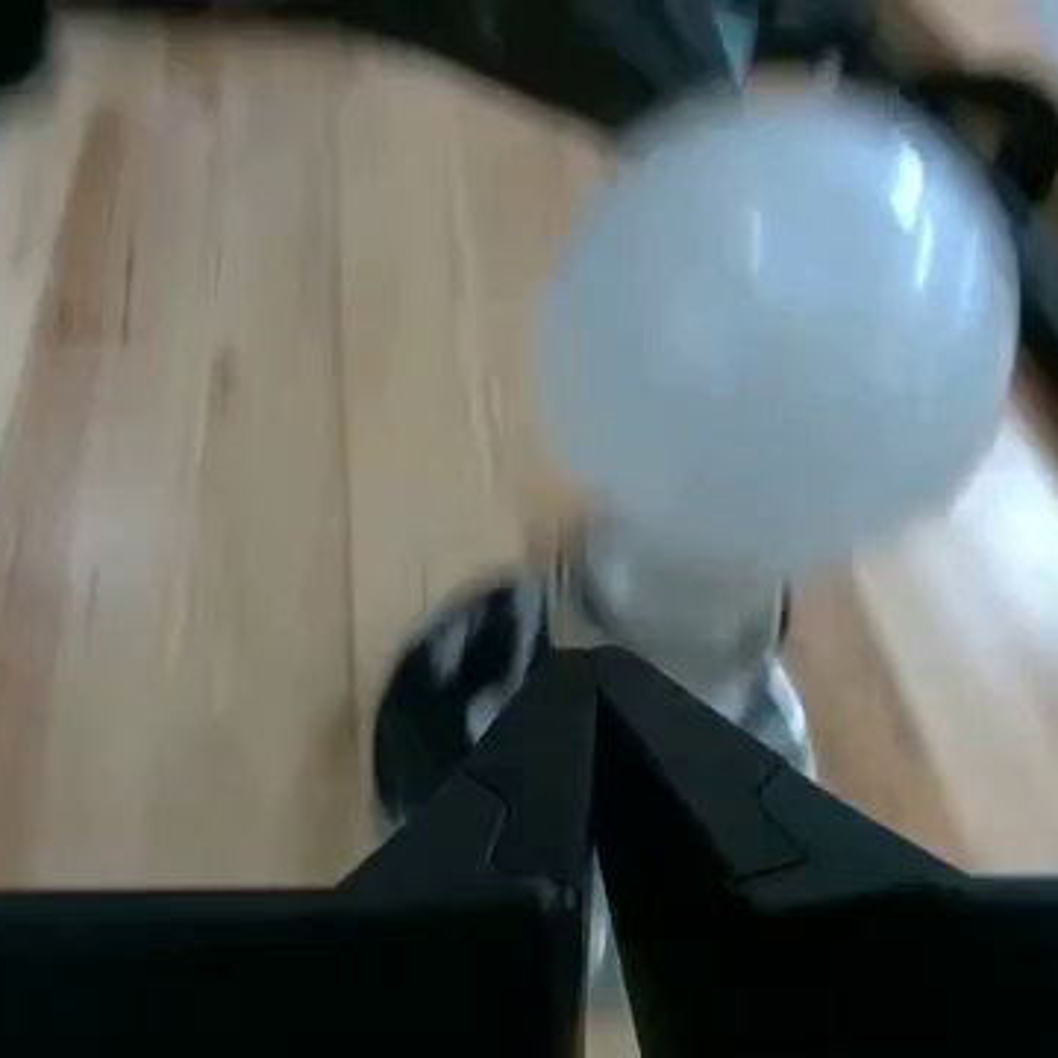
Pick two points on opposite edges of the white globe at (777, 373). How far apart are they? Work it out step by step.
Actual size ≈ 6.0 cm
Edges: (777, 98), (777, 574)
Size in the image = 574 - 98 = 476 px
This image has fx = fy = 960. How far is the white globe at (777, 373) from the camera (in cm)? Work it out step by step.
Depth = focal length × actual size / size in the image = 960 × 6.0 / 476 = 12.1 cm
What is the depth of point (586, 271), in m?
0.122
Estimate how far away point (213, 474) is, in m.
0.258
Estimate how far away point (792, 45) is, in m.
0.451
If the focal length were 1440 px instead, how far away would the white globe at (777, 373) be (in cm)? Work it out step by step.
Depth = focal length × actual size / size in the image = 1440 × 6.0 / 476 = 18.2 cm
